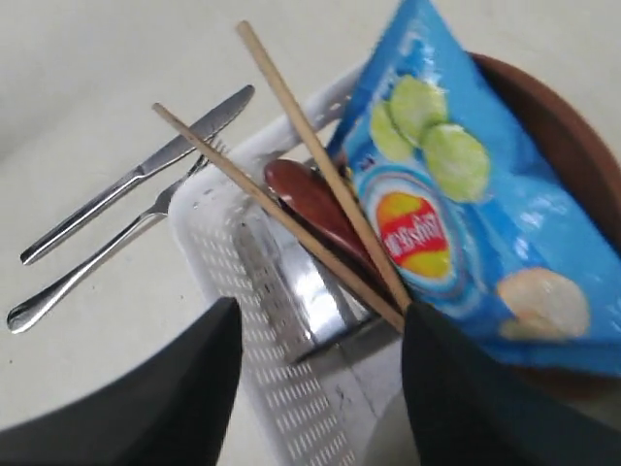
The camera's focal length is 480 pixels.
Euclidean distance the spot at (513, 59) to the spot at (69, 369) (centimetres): 34.5
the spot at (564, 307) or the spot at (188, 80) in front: spot at (564, 307)
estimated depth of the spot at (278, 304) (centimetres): 24.0
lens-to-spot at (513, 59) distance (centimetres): 29.2
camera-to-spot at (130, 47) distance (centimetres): 38.0
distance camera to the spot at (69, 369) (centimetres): 31.9
